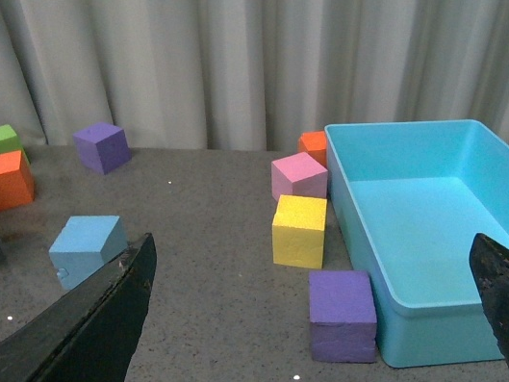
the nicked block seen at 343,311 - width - 57 millimetres
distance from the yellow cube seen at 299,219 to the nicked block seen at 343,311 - 123 millimetres
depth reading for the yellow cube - 436 millimetres
